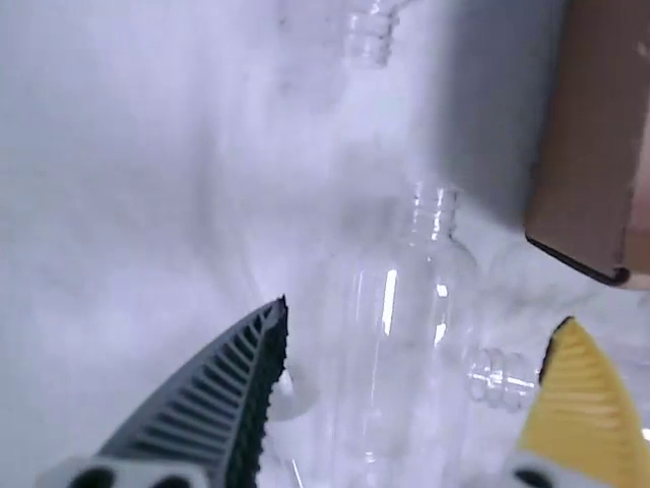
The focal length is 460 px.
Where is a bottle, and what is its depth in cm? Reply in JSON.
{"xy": [409, 325], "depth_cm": 16.2}
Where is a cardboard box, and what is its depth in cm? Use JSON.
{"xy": [587, 218], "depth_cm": 12.1}
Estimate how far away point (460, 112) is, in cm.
14.8
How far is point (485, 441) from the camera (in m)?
0.172
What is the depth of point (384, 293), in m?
0.160
